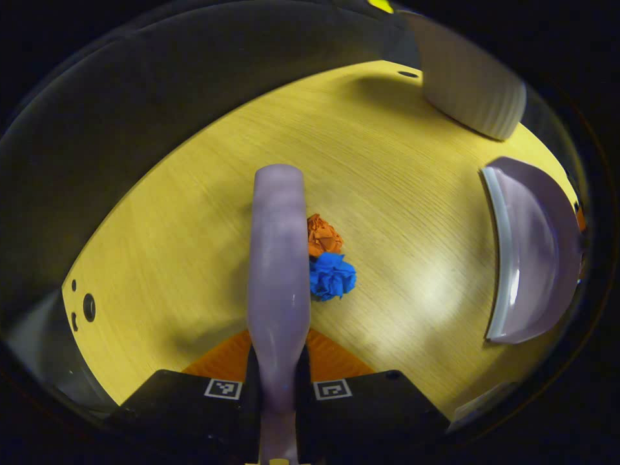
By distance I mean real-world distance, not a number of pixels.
Operator: For the log: distance between point (391, 330) and point (141, 361)? Roughly is fine.
Robot: Roughly 0.26 m.
Operator: For the log: distance between point (413, 321) and point (266, 203)? Roughly is fine.
Robot: Roughly 0.15 m.
Operator: For the log: distance between point (155, 250) and point (162, 161)? Roughly is fine.
Robot: Roughly 0.17 m.
Operator: Of point (162, 161) and point (155, 250), which is a longer way from the camera?
Robot: Point (162, 161).
